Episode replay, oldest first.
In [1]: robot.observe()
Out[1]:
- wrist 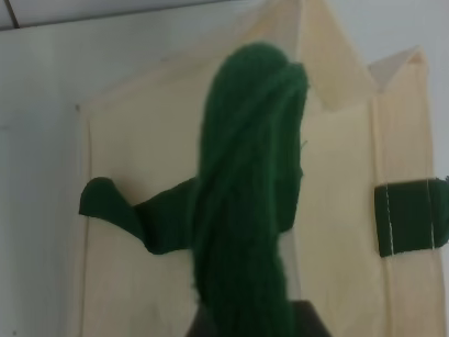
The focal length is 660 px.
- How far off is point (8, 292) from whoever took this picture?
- 0.440 m
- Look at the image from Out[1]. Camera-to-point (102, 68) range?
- 0.485 m
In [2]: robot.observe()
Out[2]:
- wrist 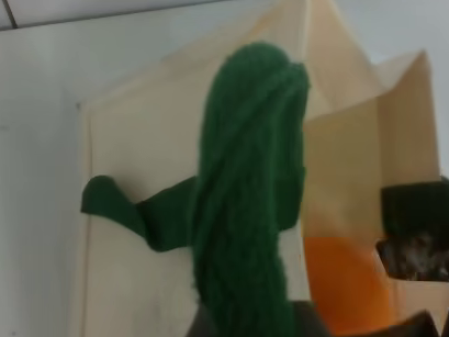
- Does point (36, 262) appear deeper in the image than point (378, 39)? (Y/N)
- N
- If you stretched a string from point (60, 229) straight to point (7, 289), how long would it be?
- 0.051 m
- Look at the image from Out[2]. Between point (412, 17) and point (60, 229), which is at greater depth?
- point (412, 17)
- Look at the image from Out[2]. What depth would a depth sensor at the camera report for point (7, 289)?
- 0.440 m
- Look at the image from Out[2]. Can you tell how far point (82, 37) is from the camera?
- 0.490 m
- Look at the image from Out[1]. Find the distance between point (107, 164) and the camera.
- 0.455 m
